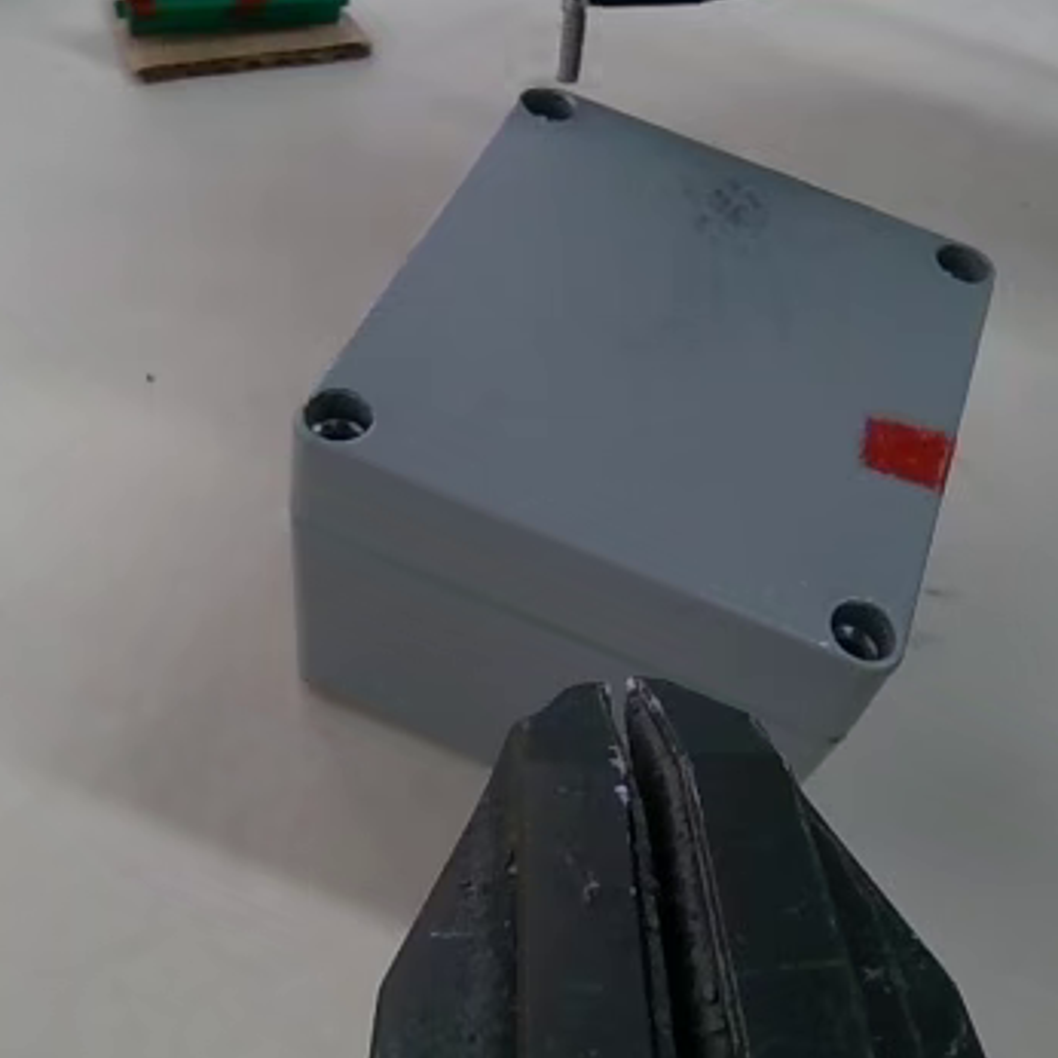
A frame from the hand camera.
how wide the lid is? Best guess: 7.1 centimeters.
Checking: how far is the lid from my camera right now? Looks like 14.8 centimeters.
